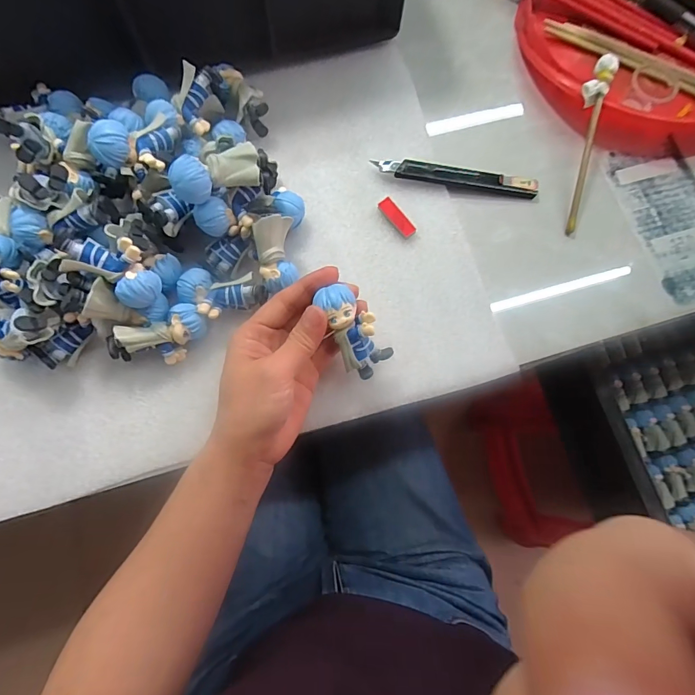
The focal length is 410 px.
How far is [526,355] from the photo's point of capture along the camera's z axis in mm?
315

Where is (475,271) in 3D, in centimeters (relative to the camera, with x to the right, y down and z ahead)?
(10.4, -6.1, 32.9)

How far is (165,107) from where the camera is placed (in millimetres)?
296

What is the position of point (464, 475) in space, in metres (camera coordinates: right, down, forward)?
(0.304, 0.332, 1.057)

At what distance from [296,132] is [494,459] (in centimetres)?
82.7

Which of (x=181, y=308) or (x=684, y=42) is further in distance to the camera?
(x=684, y=42)

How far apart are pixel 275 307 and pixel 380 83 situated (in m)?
0.248

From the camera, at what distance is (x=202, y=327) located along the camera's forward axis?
0.293m

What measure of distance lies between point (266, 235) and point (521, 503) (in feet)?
2.784

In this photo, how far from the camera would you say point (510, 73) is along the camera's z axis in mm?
383

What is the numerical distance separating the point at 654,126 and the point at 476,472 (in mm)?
838

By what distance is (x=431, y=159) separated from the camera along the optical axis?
348 millimetres

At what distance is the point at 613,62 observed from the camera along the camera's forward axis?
32.9cm

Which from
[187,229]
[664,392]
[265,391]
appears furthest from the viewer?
[664,392]

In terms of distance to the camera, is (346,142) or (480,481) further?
(480,481)

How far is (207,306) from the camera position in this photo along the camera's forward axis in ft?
0.936

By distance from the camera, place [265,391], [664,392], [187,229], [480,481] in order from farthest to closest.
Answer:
[480,481]
[664,392]
[187,229]
[265,391]

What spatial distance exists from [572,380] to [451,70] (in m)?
0.376

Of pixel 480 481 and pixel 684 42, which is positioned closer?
pixel 684 42

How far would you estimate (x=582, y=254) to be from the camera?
33.9 centimetres

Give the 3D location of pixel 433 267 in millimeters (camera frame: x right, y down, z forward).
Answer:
(69, -64, 325)

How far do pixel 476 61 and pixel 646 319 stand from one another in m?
0.280

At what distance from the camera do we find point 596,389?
18.33 inches
